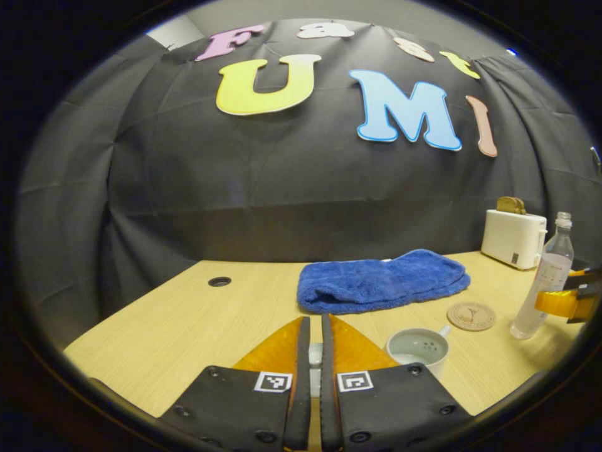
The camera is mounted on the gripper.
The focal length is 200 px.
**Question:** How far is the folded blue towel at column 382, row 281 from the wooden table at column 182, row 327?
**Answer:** About 36.8 cm.

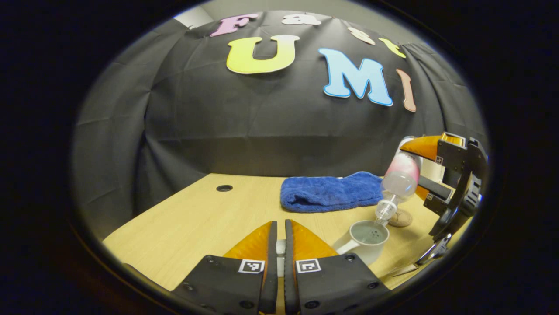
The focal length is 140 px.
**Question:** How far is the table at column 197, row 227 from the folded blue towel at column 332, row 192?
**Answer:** About 34.5 cm.

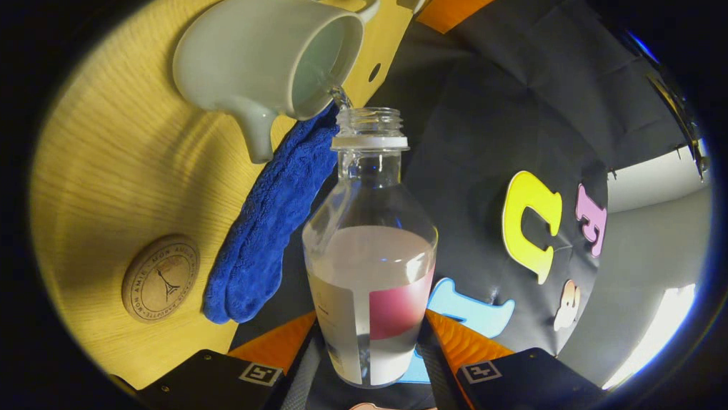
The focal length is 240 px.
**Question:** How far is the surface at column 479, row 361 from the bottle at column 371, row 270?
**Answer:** About 6.4 cm.

